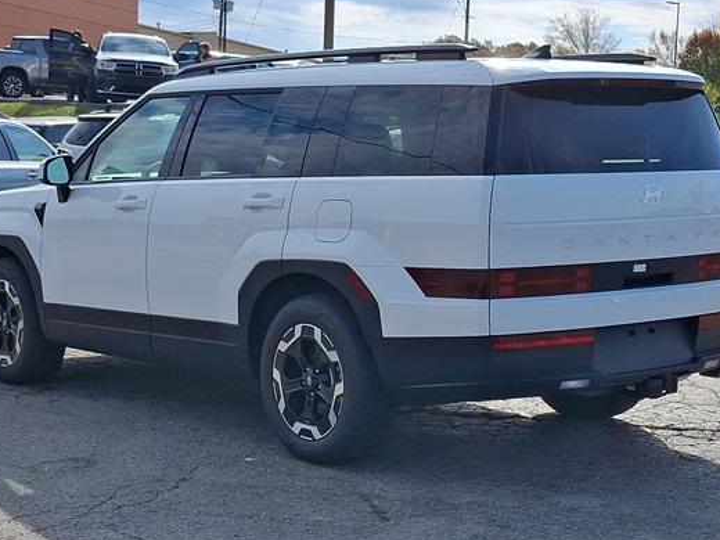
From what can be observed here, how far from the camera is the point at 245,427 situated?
22.9ft

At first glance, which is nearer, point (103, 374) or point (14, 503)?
point (14, 503)

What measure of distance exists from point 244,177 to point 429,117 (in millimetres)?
1208

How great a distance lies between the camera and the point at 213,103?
694 centimetres

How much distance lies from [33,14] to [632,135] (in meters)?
68.2

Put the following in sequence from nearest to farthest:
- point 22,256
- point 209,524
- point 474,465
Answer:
point 209,524, point 474,465, point 22,256

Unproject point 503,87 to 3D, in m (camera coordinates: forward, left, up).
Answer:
(5.65, -0.66, 0.84)

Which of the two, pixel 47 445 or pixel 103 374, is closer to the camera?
pixel 47 445

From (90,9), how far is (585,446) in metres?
72.2

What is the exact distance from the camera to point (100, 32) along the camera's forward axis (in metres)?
75.9

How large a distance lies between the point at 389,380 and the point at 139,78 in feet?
86.1

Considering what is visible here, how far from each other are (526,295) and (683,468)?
4.57 ft

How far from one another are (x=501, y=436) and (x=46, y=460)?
246 cm

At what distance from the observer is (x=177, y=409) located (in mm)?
7431

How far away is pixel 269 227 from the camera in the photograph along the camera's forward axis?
6252 millimetres

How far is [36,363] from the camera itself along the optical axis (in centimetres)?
787

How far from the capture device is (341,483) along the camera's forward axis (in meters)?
5.84

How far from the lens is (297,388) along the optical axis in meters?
6.19

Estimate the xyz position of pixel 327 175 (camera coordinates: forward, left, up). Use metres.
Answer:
(6.13, 0.16, 0.47)

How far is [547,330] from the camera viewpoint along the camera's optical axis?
552 centimetres

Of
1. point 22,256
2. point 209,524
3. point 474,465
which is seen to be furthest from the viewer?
point 22,256

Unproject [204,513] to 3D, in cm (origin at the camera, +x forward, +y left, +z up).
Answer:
(541, 69, -107)

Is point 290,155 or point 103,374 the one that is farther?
point 103,374
